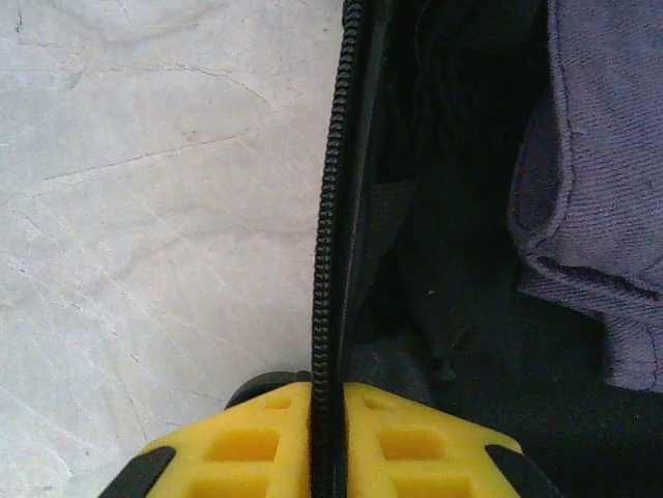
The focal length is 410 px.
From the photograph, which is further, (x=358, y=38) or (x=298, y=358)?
(x=298, y=358)

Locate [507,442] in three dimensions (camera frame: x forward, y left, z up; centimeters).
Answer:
(6.4, -2.9, -3.0)

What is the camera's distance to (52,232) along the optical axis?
201 mm

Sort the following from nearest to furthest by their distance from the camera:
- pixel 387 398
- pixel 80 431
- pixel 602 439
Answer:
1. pixel 387 398
2. pixel 602 439
3. pixel 80 431

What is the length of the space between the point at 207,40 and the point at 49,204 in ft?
0.376

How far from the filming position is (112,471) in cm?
19.5

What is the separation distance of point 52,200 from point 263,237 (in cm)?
10.8

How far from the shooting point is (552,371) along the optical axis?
0.542ft

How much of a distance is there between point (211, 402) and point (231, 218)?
90mm

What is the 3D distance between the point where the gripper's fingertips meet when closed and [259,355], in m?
0.110

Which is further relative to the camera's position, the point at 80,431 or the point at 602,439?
the point at 80,431

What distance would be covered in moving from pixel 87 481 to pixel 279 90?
213mm

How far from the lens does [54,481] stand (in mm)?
196

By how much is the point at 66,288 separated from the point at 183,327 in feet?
0.203

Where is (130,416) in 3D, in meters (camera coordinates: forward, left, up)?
(0.196, 0.095, -0.081)

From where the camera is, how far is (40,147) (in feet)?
0.667

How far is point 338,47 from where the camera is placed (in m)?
0.203

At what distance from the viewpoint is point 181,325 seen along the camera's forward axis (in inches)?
7.80

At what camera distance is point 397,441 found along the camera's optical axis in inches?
2.76

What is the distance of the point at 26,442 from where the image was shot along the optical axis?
0.197 m

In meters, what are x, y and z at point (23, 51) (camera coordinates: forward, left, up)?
(0.206, 0.154, 0.101)

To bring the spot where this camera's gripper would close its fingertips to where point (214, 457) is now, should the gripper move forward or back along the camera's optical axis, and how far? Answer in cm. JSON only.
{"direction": "back", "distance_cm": 2.8}

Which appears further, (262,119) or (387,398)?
(262,119)

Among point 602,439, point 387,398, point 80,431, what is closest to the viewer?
point 387,398

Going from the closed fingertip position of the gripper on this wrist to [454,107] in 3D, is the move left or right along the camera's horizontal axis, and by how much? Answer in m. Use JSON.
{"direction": "right", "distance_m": 0.050}

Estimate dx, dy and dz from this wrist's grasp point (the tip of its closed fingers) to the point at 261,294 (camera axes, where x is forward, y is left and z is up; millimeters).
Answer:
(105, 32, 14)

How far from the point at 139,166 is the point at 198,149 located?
31 mm
